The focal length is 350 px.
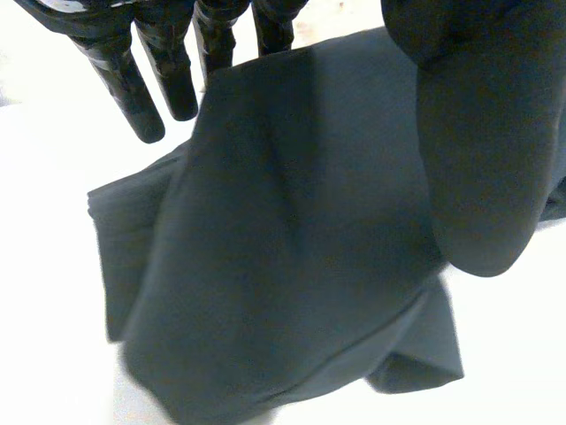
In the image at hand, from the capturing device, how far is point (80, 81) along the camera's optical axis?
0.652 meters

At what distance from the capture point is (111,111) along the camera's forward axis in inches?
23.83

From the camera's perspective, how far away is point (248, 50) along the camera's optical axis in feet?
2.244

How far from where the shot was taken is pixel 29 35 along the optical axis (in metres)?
0.602

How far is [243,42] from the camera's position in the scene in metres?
0.674

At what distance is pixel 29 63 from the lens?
2.042 feet

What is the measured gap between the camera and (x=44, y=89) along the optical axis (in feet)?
2.126

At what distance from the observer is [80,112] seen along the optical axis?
1.961 ft

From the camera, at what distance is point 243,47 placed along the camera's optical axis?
0.679m

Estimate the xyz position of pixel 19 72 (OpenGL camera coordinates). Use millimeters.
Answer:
(-482, 261, -627)

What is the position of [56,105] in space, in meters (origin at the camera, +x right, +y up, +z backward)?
(-0.411, 0.198, -0.622)
